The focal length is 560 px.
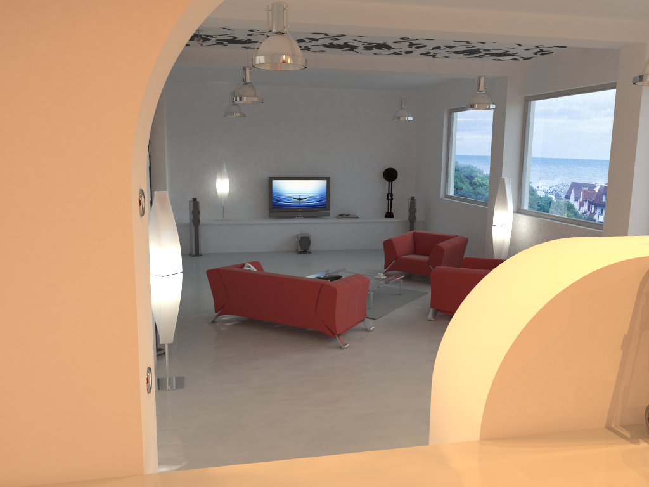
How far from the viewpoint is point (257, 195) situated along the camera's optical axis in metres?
12.4

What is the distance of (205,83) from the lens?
11.7 meters

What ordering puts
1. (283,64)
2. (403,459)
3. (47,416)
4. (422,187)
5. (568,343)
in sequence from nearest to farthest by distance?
1. (47,416)
2. (403,459)
3. (568,343)
4. (283,64)
5. (422,187)

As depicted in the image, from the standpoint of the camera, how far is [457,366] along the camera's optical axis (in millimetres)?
2527

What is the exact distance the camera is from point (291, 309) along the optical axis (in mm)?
6390

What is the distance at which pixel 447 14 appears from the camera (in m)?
5.41

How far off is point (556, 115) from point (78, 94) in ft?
24.7

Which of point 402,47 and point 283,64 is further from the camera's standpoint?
point 402,47

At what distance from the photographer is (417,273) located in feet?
30.4

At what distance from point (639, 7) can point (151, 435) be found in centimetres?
558

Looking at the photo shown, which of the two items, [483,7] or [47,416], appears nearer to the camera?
[47,416]

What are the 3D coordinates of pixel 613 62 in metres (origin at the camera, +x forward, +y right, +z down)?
(6.66, 3.43, -2.14)

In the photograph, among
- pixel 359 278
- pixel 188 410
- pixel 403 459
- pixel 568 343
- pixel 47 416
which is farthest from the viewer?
pixel 359 278

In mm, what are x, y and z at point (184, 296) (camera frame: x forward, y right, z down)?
(8298, -2063, 781)

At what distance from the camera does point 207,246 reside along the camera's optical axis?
11.8 meters

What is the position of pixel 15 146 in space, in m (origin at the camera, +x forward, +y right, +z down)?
(1.75, -0.96, -0.30)

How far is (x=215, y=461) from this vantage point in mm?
3917

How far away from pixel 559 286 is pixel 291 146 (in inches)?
413

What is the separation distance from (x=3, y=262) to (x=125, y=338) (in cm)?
45

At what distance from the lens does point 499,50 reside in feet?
24.8

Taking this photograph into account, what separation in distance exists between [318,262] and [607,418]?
8612 mm

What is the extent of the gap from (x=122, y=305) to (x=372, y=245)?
35.3 ft
